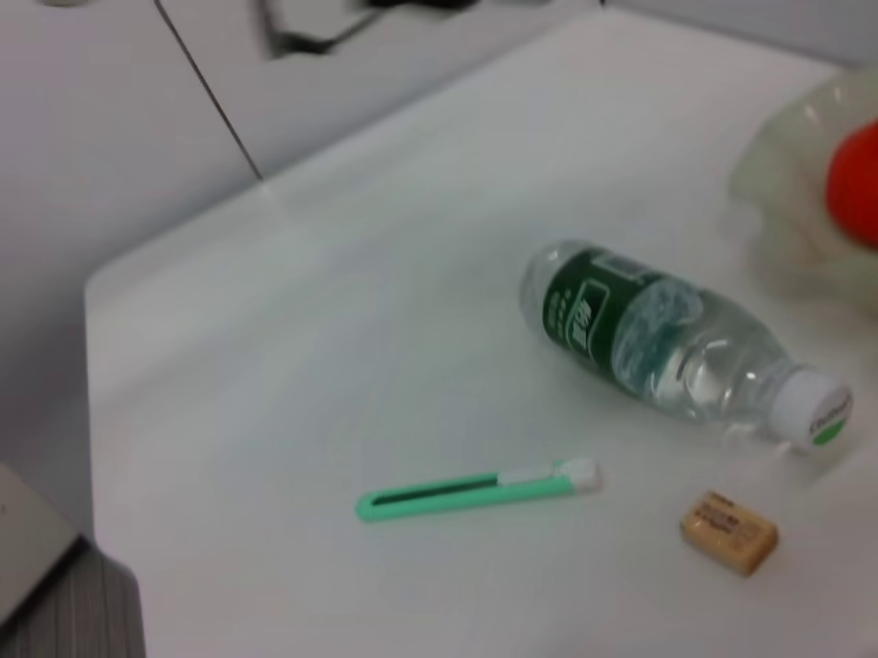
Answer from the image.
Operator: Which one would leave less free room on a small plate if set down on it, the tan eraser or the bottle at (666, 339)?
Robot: the bottle
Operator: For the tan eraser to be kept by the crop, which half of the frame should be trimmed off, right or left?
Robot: left
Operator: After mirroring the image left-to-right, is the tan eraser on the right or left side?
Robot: left
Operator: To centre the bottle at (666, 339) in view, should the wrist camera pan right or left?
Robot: right
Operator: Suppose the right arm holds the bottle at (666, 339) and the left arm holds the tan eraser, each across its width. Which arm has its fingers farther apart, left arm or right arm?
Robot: right arm
